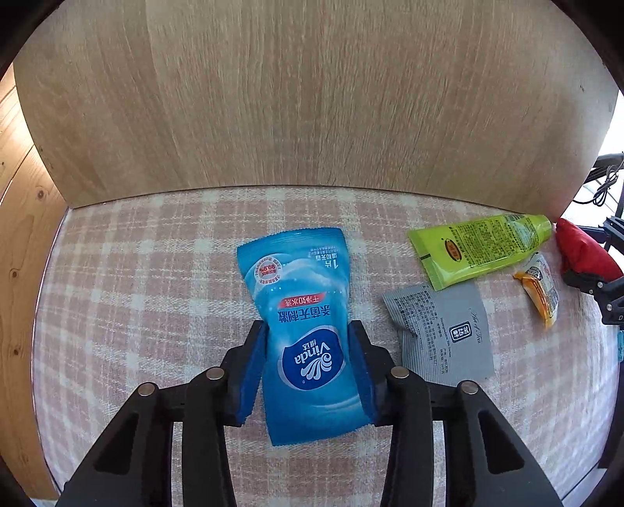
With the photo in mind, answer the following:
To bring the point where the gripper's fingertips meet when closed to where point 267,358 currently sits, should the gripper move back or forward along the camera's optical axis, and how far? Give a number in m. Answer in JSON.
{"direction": "back", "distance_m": 0.027}

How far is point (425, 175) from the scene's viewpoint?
0.514 feet

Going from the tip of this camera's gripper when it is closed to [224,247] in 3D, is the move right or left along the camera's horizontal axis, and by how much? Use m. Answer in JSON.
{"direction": "left", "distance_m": 0.053}

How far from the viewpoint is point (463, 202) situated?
164 mm

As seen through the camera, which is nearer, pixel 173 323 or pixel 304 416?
pixel 304 416

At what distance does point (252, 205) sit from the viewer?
0.158m

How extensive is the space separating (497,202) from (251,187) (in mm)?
215

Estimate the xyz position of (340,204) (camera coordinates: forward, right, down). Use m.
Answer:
(0.159, 0.021, -0.041)

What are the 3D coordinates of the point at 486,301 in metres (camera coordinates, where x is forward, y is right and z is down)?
(0.133, 0.124, 0.026)

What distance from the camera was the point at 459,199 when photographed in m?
0.168

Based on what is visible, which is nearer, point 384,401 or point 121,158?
point 384,401

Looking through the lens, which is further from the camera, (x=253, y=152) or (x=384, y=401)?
(x=253, y=152)

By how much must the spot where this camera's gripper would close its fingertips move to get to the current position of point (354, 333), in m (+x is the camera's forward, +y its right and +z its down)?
(-0.029, 0.020, -0.004)

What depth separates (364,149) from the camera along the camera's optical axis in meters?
0.145

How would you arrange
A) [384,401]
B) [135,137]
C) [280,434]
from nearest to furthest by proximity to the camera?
[384,401]
[280,434]
[135,137]

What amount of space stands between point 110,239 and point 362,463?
23.8 cm

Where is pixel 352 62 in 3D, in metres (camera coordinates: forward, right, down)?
(0.095, 0.024, -0.110)

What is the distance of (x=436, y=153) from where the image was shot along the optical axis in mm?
140

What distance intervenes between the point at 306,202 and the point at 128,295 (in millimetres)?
140

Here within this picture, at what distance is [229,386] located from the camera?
0.070 m

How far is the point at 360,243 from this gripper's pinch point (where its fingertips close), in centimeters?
6.0

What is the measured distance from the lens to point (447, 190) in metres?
0.165

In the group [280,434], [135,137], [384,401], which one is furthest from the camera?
[135,137]

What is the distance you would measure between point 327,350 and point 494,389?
12.6cm

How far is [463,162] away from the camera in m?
0.141

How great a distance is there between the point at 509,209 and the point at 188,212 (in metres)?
0.285

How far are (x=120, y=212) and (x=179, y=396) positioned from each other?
172 mm
